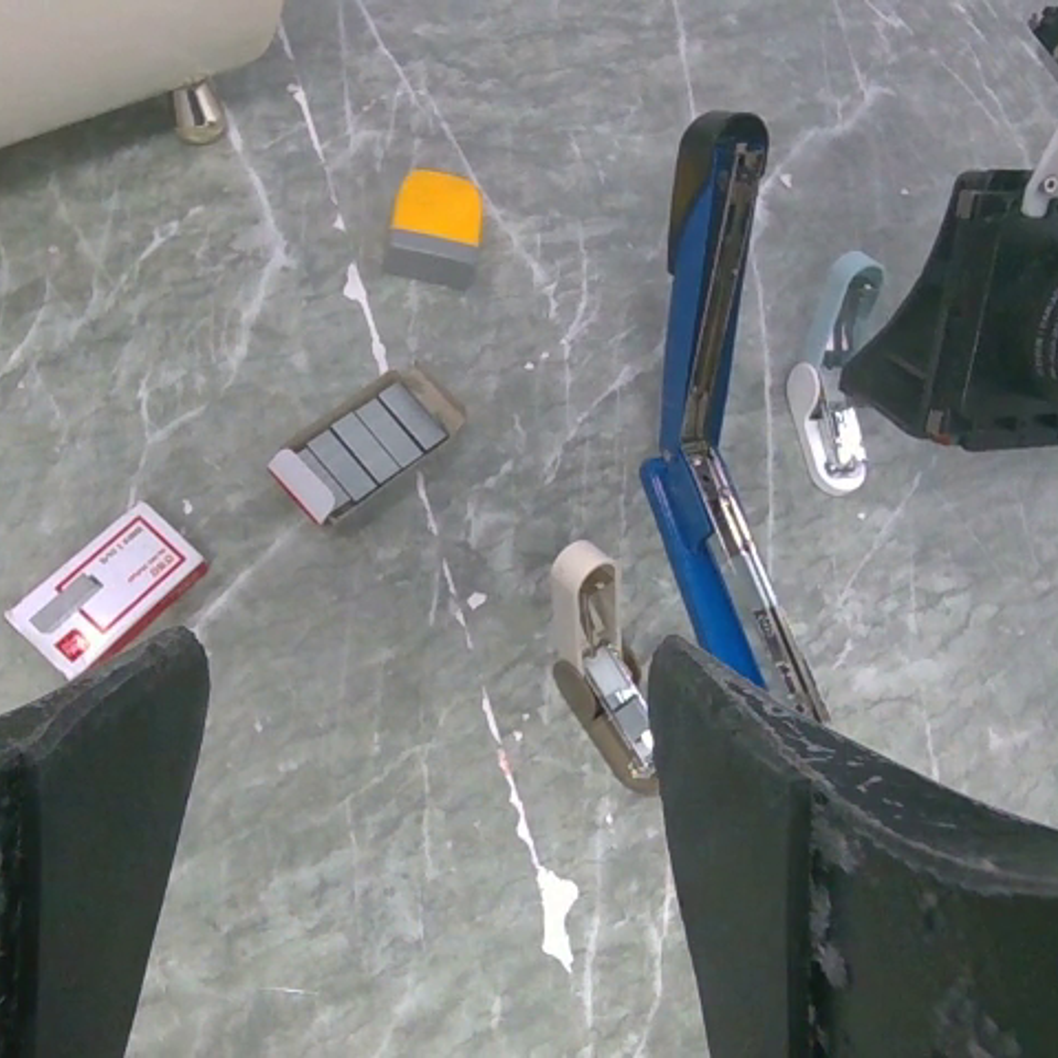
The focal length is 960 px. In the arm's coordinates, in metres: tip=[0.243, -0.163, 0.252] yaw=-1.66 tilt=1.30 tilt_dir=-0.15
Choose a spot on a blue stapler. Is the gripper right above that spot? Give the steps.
Blue stapler: at (728, 589)
Where the gripper would land: (312, 819)
Offset right in the image: about 0.173 m
Offset up in the image: about 0.102 m
Image right, in the arm's axes = (cos(yaw), sin(yaw)) = (cos(-1.66), sin(-1.66)) = (-0.089, -0.996)
Image up, in the arm's axes = (-sin(yaw), cos(yaw)) = (0.996, -0.089)
Move = offset right * image right + offset up * image up = 0.173 * (-0.089, -0.996) + 0.102 * (0.996, -0.089) = (0.086, -0.181) m
New position = tip + move = (0.243, -0.163) + (0.086, -0.181) = (0.329, -0.344) m
Length of the move = sqrt(0.086^2 + (-0.181)^2) = 0.200 m
Lined up (within 0.02 m)? 0.200 >= 0.02, so no
